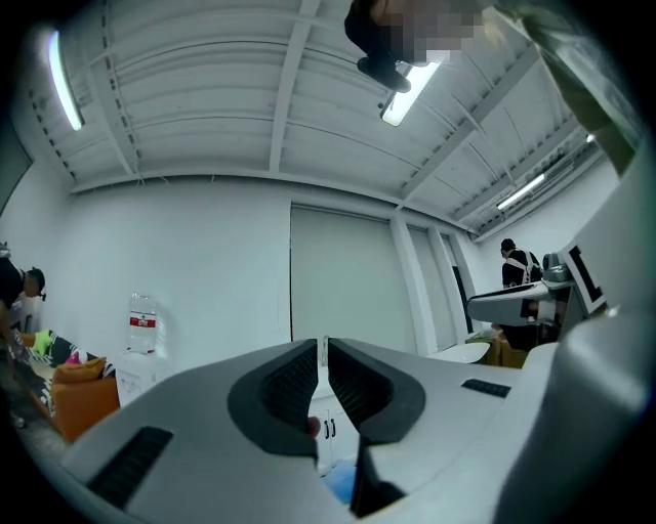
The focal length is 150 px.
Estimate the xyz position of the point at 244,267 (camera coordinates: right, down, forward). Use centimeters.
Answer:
(-67.2, 3.9, 123.9)

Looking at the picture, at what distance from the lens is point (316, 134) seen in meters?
1.297

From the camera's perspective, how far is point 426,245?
2558mm

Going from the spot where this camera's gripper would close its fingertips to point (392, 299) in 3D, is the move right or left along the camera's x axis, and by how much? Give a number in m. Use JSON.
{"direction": "right", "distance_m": 0.839}

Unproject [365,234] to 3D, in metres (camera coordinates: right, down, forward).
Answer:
(0.575, -0.385, 2.039)

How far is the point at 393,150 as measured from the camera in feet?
4.901

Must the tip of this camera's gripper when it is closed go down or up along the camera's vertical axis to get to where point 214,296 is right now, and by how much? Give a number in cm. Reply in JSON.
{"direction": "down", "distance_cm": 21.1}

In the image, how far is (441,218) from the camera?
8.546ft

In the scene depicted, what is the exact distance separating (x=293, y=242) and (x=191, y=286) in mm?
1049

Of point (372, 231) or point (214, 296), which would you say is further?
point (372, 231)

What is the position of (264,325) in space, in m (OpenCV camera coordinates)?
(-0.458, 0.498, 1.127)

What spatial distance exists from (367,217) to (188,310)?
7.705 ft

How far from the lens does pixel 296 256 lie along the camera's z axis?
1.573 metres

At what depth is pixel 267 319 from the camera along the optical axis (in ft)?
3.775

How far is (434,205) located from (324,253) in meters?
2.441

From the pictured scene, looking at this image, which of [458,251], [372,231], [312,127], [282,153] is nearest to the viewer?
[312,127]

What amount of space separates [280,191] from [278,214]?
34.5 cm

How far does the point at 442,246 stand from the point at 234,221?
10.697ft

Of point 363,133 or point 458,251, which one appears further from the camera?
point 458,251

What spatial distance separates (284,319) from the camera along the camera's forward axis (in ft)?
3.943

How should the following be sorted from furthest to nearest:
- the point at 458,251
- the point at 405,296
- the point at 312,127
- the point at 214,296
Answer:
the point at 458,251, the point at 405,296, the point at 312,127, the point at 214,296

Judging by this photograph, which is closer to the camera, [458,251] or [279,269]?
[279,269]

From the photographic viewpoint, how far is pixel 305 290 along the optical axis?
1.466m

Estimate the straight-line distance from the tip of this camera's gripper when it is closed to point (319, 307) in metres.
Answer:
1.384

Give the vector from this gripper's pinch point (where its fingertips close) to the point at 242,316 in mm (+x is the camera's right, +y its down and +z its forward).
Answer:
(-636, 367, 979)

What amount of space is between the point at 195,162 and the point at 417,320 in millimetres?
3242

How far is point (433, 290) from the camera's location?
7.027ft
